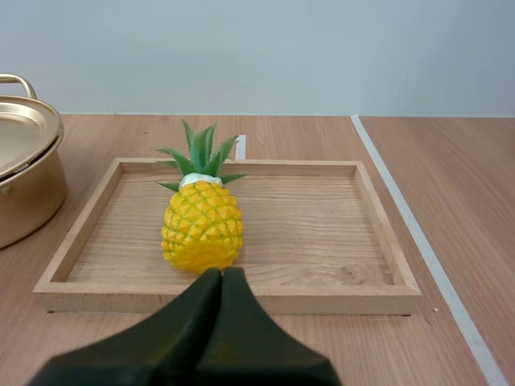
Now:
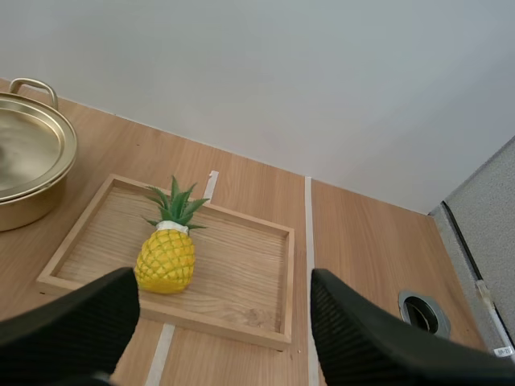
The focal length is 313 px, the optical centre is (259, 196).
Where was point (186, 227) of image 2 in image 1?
[218, 179]
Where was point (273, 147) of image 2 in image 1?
[302, 90]
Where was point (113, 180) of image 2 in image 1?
[120, 164]
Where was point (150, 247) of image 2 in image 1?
[172, 206]
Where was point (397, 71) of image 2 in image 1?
out of view
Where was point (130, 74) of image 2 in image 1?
[116, 55]
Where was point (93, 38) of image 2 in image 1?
[63, 24]
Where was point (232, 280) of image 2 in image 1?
[302, 238]
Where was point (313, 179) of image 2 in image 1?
[361, 116]
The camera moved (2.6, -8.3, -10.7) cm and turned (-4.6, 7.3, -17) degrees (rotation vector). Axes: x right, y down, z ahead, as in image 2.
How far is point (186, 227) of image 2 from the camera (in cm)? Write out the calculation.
Same point in image 1: (218, 179)
Lens distortion: small
With the camera's turn undone = (218, 179) rotated by (4.6, -7.3, 17) degrees = (187, 136)
Shift in y = 136 - 227 = -91 px
Pixels from centre = 136 - 196 = -60 px
Depth = (focal length * move down - pixels from centre * move ahead) / shift = (313 * (-8.3) - (-60) * (-10.7)) / (-91) = (-2597.9 - 642) / (-91) = -3239.9 / (-91) = 35.6 cm
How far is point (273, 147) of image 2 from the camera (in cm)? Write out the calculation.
Same point in image 1: (302, 90)
Lens distortion: small
With the camera's turn undone = (302, 90) rotated by (4.6, -7.3, 17) degrees = (296, 75)
Shift in y = 75 - 147 = -72 px
Pixels from centre = 75 - 196 = -121 px
Depth = (focal length * move down - pixels from centre * move ahead) / shift = (313 * (-8.3) - (-121) * (-10.7)) / (-72) = (-2597.9 - 1294.7) / (-72) = -3892.6 / (-72) = 54.1 cm
